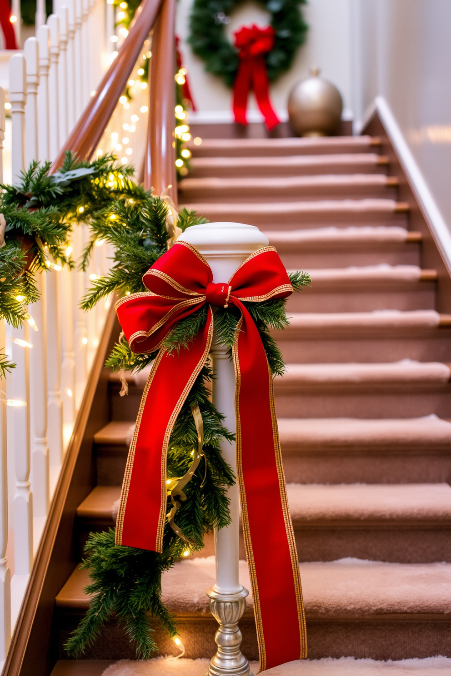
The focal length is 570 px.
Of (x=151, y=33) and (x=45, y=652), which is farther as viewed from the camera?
(x=151, y=33)

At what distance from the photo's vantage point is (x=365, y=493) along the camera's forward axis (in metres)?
1.57

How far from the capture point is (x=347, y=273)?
2223mm

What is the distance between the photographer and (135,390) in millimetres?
1807

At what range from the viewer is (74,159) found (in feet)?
3.73

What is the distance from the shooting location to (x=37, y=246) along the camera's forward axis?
1.03m

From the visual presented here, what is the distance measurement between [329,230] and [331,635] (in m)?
1.70

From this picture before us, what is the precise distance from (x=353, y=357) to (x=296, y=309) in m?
0.33

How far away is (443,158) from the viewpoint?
2.20m

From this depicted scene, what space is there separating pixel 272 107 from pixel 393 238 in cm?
198

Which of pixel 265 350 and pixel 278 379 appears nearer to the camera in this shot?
pixel 265 350

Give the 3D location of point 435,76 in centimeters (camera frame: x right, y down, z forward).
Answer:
(84, -104, 228)

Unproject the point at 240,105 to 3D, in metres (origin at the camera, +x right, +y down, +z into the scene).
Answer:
(0.11, -1.66, 4.09)

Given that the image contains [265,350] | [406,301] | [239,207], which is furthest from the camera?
[239,207]

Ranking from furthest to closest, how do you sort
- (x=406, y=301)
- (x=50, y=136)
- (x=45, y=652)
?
(x=406, y=301), (x=50, y=136), (x=45, y=652)

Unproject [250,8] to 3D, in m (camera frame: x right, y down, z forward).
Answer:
(0.19, -2.50, 4.33)

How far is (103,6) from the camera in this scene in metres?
2.30

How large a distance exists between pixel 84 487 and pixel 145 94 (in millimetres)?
1905

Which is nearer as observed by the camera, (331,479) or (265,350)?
(265,350)

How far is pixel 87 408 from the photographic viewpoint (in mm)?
1578

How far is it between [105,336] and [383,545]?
3.30ft

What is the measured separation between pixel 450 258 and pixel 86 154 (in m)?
1.43

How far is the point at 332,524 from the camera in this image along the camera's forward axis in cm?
147
